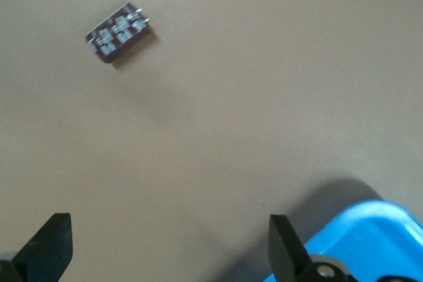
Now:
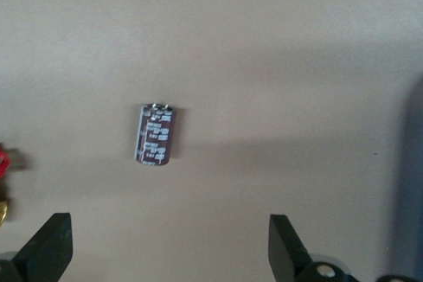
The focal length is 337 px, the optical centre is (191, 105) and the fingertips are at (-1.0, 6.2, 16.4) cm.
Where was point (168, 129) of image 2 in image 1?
[131, 35]
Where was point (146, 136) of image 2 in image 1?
[110, 25]
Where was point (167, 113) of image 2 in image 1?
[141, 23]
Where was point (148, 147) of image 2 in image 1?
[103, 34]
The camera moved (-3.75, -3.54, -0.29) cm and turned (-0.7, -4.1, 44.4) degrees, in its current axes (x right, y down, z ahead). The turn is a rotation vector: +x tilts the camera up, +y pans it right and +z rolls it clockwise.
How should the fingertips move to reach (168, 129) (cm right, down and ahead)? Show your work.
Same point in image 1: (131, 35)
Lens distortion: small
With the camera's turn undone = (131, 35) rotated by (0.7, 4.1, -44.4) degrees = (120, 85)
Shift in x = 120 − 168 = -48 px
Pixels from centre = 120 − 191 = -71 px
Depth = (focal length × move right − pixels from centre × move ahead) / shift = (337 × (-3.75) − (-71) × (-0.29)) / (-48) = (-1263.75 − 20.59) / (-48) = -1284.34 / (-48) = 26.8 cm
Right of the camera = (x − centre x) × depth / focal length = (168 − 191) × 26.8 / 337 = -1.8 cm
Down from the camera = (y − centre y) × depth / focal length = (129 − 105) × 26.8 / 337 = 1.9 cm
Offset = (right, down, depth) − fingertips = (-1.8, 1.9, 26.8) − (-1.0, 6.2, 16.4) = (-0.8, -4.3, 10.4) cm
Would closing now pinch that exact spot? no
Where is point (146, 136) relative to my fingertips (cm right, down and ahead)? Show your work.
Same point in image 1: (110, 25)
Lens distortion: small
With the camera's turn undone = (110, 25) rotated by (0.7, 4.1, -44.4) degrees = (99, 92)
Shift in x = 99 − 146 = -47 px
Pixels from centre = 99 − 191 = -92 px
Depth = (focal length × move right − pixels from centre × move ahead) / shift = (337 × (-3.75) − (-92) × (-0.29)) / (-47) = (-1263.75 − 26.68) / (-47) = -1290.43 / (-47) = 27.5 cm
Right of the camera = (x − centre x) × depth / focal length = (146 − 191) × 27.5 / 337 = -3.7 cm
Down from the camera = (y − centre y) × depth / focal length = (136 − 105) × 27.5 / 337 = 2.5 cm
Offset = (right, down, depth) − fingertips = (-3.7, 2.5, 27.5) − (-1.0, 6.2, 16.4) = (-2.7, -3.7, 11.1) cm
Would closing now pinch that exact spot? no
